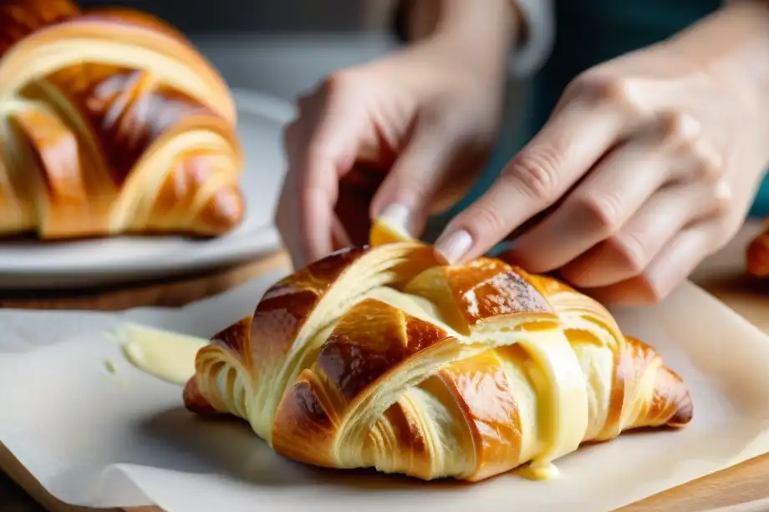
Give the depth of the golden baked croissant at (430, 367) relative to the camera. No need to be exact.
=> 53 cm.
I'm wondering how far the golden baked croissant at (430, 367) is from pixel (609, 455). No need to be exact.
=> 6 cm.
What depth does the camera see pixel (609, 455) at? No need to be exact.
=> 55 cm.
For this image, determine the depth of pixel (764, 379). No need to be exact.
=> 60 cm.
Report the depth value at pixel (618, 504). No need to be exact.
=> 52 cm.
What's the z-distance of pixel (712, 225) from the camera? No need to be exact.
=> 63 cm.
